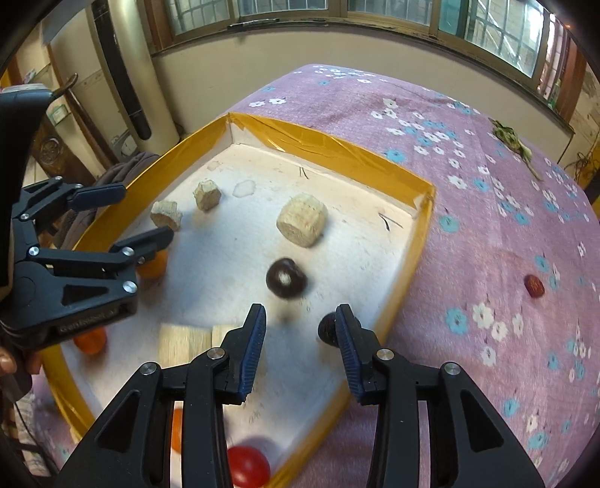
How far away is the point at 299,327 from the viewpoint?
146mm

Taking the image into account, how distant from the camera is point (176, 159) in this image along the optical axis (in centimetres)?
19.6

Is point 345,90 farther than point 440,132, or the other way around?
point 345,90

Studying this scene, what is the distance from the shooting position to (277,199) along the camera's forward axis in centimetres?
20.1

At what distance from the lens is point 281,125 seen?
203 millimetres

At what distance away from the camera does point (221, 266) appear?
0.17 metres

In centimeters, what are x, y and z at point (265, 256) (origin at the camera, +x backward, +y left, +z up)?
(-17.3, 2.5, -0.4)

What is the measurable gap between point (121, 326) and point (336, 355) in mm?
170

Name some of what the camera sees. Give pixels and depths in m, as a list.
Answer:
- small dark fruit (327,330): 0.134 m
- chestnut (286,278): 0.145 m

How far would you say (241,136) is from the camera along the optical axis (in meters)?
0.23

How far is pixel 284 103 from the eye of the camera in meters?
0.31

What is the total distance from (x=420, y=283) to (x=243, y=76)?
4.855ft

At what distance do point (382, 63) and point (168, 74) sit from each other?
1483 millimetres

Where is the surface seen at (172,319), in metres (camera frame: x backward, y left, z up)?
(-0.147, 0.093, -0.051)

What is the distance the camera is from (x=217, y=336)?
12.1cm

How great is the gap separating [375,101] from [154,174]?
33.6cm

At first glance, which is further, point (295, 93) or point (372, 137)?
point (295, 93)

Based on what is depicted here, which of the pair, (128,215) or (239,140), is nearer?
(128,215)
